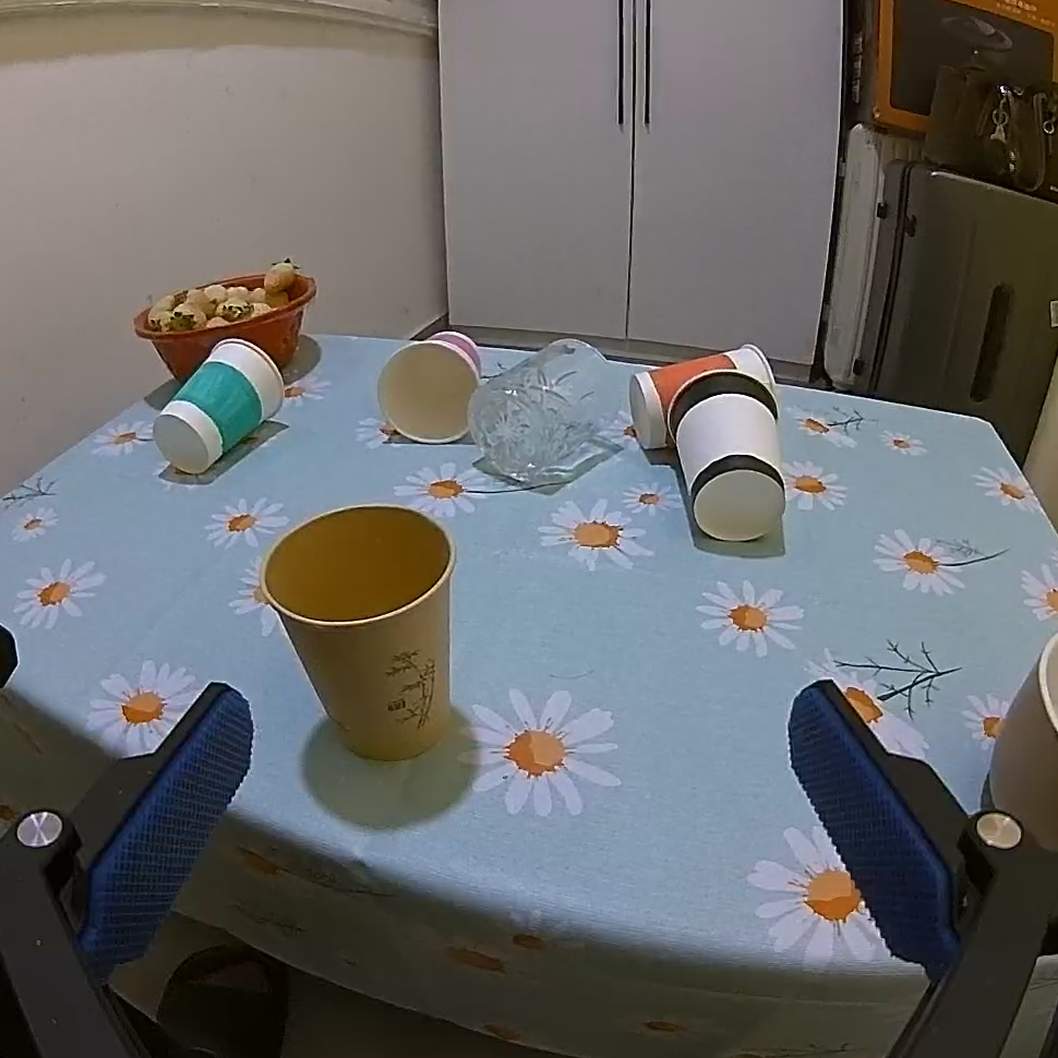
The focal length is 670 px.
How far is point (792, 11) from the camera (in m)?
1.136
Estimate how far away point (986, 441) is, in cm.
48.5
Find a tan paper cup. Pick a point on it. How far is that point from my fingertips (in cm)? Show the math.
Where the fingertips would meet: pixel (521, 692), depth ≈ 12.9 cm
Tan paper cup: pixel (429, 380), depth ≈ 46.5 cm
Forward = object depth − fingertip depth = 46.5 − 12.9 = 33.6 cm
Right of the fingertips ≈ -6.2 cm
Down from the fingertips ≈ -12.6 cm
Total distance = √(forward² + right² + down²) = √(33.6² + (-6.2)² + (-12.6)²) = 36.4 cm
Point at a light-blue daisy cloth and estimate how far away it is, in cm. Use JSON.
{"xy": [611, 872], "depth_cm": 21.5}
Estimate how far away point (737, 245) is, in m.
1.503
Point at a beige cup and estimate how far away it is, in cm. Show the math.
Location: (357, 581)
Edge pixels: (352, 750), (358, 506)
Span in pixels = √((358 − 352)² + (750 − 506)²) = 244 px
True span ≈ 9.8 cm
Distance from the camera = focal length × true span / span in pixels = 670 × 9.8 / 244 = 26.9 cm
